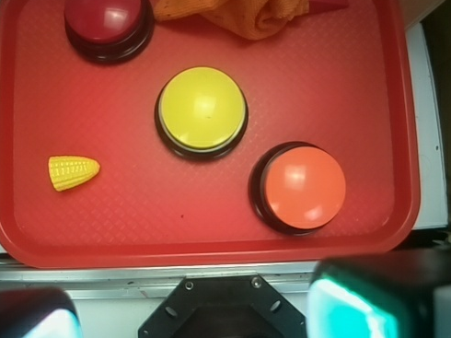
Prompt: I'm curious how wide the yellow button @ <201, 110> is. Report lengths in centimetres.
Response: 8.0

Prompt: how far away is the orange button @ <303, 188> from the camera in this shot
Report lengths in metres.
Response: 0.258

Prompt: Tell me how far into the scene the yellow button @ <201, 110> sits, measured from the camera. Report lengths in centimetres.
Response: 25.7

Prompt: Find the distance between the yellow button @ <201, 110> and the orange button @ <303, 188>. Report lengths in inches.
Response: 4.3

